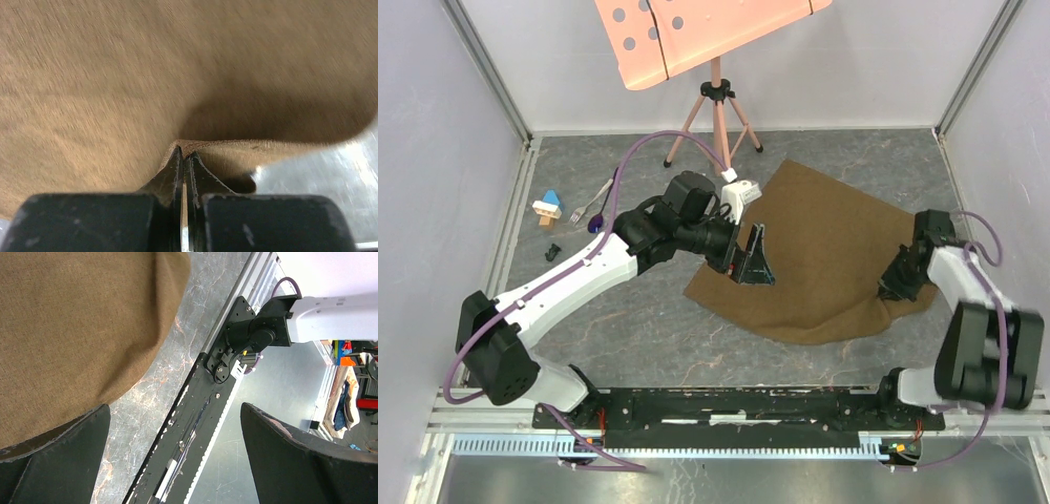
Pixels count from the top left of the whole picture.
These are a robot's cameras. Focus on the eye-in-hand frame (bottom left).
The separation between the fingertips and the cloth at pixel column 44, row 331 measures 0.235 m.
